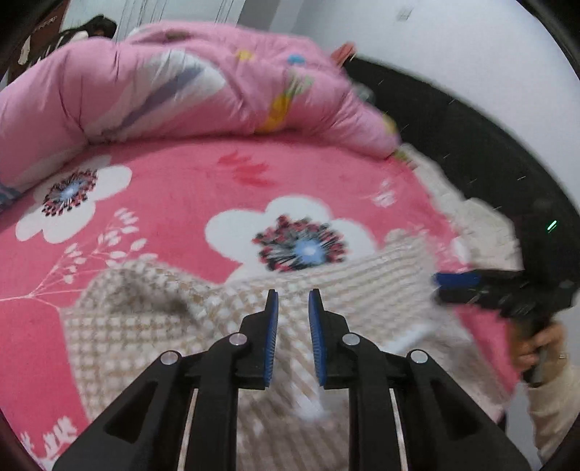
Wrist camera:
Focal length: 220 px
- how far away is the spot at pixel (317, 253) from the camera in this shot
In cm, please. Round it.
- I'd say 29 cm.
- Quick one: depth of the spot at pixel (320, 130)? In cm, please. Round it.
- 57 cm, roughly.
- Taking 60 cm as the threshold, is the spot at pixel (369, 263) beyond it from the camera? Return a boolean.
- False
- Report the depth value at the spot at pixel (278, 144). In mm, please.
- Around 507 mm.
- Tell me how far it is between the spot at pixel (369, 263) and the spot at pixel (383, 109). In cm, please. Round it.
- I'd say 104 cm.
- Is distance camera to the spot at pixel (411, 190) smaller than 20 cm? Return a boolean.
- False
